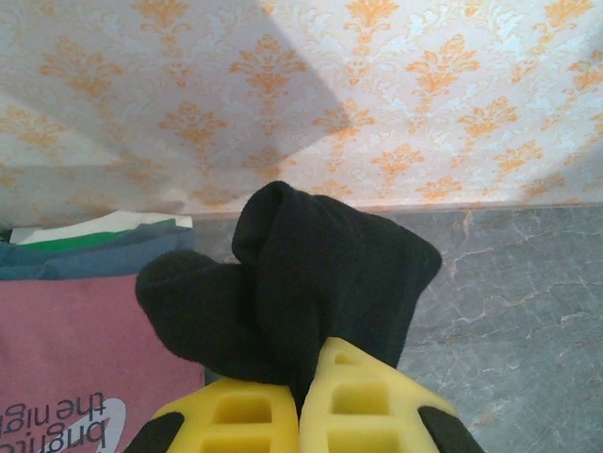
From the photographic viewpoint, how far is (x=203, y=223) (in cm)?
47.1

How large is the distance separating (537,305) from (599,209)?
18.8 centimetres

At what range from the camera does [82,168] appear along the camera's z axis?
383mm

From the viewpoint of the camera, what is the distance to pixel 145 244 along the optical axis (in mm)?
361

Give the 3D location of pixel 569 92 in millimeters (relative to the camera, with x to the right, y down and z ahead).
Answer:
(250, -124, 337)

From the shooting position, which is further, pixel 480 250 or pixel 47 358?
pixel 480 250

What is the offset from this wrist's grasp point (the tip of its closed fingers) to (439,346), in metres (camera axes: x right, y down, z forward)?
(0.161, 0.101, 0.325)

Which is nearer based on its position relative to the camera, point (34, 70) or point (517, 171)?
point (34, 70)

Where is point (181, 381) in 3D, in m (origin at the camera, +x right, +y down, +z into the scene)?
(-0.094, 0.125, 0.299)

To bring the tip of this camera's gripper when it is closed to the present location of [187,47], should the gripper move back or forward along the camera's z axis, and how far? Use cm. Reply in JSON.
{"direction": "forward", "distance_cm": 17.6}

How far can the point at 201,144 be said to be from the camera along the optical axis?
365 millimetres

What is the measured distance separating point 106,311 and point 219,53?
0.23m

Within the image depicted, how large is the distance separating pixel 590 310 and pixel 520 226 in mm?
126

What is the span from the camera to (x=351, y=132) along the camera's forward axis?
365 millimetres

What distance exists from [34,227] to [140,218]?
0.14m

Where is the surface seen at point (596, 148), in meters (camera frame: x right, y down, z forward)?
(0.341, -0.089, 0.417)

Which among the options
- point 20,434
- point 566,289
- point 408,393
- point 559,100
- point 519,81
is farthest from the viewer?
point 566,289

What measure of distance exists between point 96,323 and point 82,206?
0.654ft

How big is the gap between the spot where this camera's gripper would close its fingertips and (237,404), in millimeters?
26

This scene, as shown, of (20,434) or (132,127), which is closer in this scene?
(20,434)

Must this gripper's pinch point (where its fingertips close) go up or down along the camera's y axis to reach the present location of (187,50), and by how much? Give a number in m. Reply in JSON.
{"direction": "up", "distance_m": 0.165}

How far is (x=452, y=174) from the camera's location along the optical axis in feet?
1.45

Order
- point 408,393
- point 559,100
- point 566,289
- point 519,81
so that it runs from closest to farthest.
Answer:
point 408,393 → point 519,81 → point 559,100 → point 566,289

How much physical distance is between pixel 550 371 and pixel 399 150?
301 mm

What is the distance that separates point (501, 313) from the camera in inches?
17.28

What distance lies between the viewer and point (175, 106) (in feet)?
1.04

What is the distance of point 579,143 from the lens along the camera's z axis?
0.41 m
